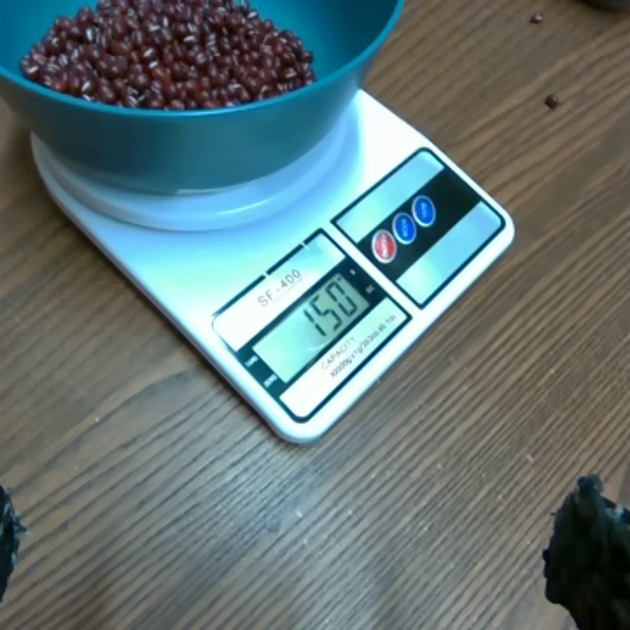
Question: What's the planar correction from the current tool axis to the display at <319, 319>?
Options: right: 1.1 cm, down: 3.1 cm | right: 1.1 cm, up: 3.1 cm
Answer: right: 1.1 cm, down: 3.1 cm

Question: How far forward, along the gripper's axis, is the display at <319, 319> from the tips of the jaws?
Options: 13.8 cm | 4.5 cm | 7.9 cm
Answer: 13.8 cm

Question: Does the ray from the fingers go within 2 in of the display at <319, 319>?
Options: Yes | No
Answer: Yes

